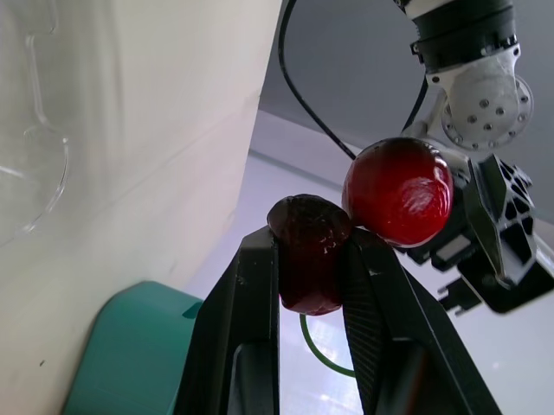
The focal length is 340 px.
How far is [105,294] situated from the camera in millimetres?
449

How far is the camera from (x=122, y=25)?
293mm

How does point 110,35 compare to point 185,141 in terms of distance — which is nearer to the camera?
point 110,35

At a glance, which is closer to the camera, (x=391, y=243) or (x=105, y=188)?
(x=391, y=243)

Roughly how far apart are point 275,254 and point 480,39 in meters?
0.23

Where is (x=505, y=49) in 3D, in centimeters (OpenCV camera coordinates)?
(14.7, -10.3, 21.4)

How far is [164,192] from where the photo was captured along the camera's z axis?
0.49m

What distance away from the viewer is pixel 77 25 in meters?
0.25

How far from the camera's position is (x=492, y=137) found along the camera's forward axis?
0.772 feet

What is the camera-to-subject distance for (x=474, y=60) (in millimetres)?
222

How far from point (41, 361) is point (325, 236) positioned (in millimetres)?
434

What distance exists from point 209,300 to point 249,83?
64.2cm

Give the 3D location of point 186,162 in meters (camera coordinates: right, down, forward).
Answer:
(-0.142, -0.073, 0.526)

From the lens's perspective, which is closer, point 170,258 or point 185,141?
point 185,141

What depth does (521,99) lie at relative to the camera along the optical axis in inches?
8.80

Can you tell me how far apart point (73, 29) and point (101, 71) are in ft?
0.14

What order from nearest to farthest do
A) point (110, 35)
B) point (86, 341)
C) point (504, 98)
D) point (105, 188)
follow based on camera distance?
point (504, 98) → point (110, 35) → point (105, 188) → point (86, 341)

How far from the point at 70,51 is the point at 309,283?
0.28 m

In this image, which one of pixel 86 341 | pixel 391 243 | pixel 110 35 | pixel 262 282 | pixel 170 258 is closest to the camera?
pixel 262 282

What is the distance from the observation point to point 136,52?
1.054 ft

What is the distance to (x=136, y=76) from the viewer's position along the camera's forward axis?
1.099 feet

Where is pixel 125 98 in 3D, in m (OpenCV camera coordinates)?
(-0.152, -0.111, 0.334)

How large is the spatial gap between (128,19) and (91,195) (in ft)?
0.57
